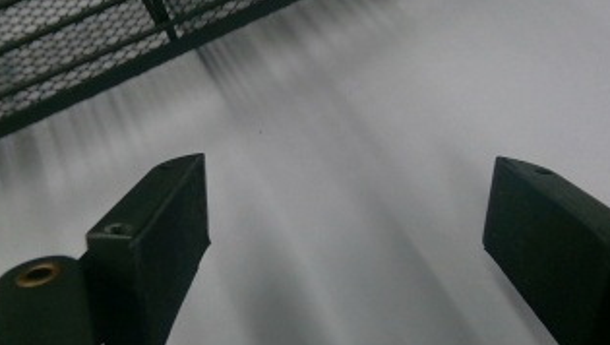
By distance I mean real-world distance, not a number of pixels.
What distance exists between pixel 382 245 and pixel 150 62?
0.090m

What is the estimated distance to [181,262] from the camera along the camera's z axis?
0.079 metres

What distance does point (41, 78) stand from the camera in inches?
4.51

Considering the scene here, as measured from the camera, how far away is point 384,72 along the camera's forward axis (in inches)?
6.13

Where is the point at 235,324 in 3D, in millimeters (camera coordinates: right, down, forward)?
(-20, 43, 120)

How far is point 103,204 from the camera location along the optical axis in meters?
0.140

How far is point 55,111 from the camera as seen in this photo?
12.2 cm

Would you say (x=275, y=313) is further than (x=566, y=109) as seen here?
No

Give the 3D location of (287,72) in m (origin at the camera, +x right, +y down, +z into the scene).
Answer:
(-0.007, -0.038, 0.159)

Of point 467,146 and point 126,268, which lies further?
point 467,146

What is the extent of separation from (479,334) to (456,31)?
110 millimetres

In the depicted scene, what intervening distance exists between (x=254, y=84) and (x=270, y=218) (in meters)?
0.054

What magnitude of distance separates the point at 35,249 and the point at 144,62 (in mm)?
69

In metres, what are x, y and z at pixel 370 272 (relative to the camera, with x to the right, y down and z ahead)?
(0.019, 0.029, 0.124)

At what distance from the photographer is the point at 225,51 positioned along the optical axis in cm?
16.6

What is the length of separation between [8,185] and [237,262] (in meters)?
0.087

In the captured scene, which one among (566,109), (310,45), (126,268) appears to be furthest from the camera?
(310,45)

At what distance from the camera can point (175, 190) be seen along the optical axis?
77mm

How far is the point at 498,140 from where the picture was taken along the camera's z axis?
0.458ft

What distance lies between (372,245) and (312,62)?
0.074 m

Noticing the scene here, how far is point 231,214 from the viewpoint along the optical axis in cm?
13.5

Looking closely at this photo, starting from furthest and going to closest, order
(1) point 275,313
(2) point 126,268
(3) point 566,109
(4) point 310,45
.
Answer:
(4) point 310,45 > (3) point 566,109 > (1) point 275,313 > (2) point 126,268
